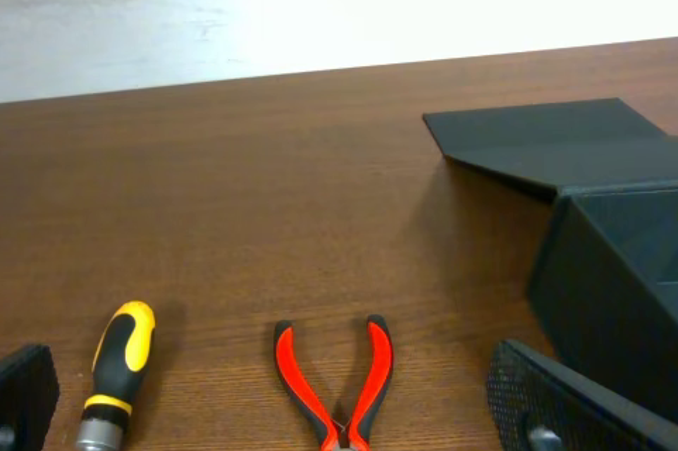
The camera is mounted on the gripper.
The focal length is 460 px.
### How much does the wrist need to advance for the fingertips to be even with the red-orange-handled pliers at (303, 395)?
10.1 centimetres.

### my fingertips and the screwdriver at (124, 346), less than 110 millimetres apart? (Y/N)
N.

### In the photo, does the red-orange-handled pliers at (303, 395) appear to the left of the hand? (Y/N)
N.

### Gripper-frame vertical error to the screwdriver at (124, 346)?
Down 10.9 centimetres.

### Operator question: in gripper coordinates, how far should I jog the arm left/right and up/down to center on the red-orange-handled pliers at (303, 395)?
Right 1.6 centimetres / down 12.3 centimetres.

